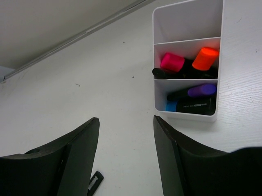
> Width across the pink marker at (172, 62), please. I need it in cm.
2.6
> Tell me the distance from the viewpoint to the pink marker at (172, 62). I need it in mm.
265
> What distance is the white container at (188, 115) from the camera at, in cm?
25.3
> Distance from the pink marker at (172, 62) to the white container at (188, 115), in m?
0.090
